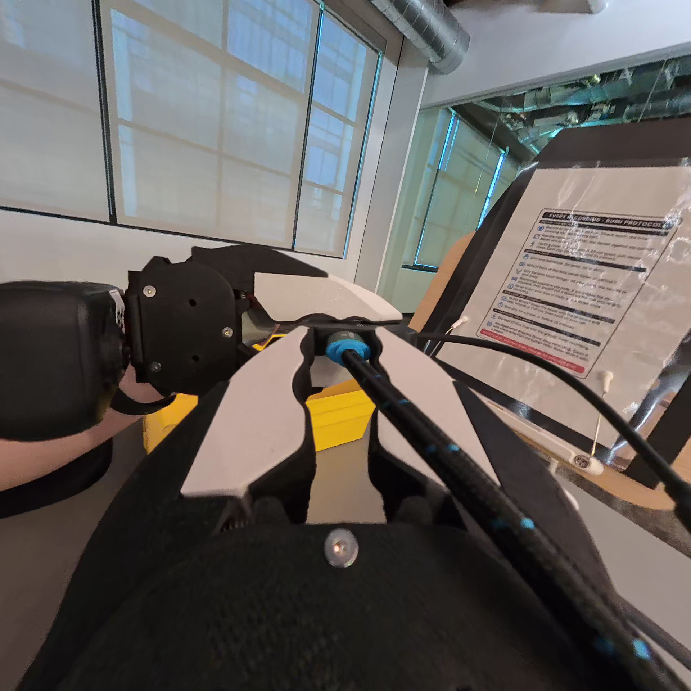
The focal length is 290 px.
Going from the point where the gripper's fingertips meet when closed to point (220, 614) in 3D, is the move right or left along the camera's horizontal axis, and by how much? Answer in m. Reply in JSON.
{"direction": "left", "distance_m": 0.017}

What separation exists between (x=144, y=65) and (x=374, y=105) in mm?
2082

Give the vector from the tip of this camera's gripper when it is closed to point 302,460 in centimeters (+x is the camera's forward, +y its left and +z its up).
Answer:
(-7.4, 0.9, -3.5)

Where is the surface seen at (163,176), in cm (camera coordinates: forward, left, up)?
(228.8, 143.6, 133.6)

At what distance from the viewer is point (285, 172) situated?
9.350ft

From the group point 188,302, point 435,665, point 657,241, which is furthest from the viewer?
point 657,241

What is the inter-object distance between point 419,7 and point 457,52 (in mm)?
553

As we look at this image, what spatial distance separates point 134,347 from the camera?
0.151 m

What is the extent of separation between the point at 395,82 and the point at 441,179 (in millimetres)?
1480

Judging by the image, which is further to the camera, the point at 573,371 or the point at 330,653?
the point at 573,371

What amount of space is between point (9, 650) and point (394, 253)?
3843mm

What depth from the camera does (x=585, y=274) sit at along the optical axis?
1.068 feet

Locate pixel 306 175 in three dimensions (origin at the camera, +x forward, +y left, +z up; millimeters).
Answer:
(2990, 403, 1754)

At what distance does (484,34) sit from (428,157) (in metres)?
0.989

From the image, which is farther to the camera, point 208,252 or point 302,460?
point 208,252

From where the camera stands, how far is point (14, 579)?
8.83 inches

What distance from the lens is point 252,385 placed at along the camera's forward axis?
0.093 metres

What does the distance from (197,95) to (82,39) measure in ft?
2.158

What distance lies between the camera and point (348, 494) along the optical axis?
0.361 metres

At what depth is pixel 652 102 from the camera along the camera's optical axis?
2.845m

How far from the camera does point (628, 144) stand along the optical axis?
1.245 feet

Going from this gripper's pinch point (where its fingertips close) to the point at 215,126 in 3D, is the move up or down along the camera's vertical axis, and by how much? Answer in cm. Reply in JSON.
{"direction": "up", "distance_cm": 178.8}

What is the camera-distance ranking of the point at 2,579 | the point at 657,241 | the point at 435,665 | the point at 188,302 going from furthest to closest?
the point at 657,241, the point at 2,579, the point at 188,302, the point at 435,665

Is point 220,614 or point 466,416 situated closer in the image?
point 220,614

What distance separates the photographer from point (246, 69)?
2.359 m

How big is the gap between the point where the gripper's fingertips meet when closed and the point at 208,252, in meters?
0.082

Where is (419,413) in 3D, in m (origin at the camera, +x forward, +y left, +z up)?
(0.080, -0.020, -0.019)
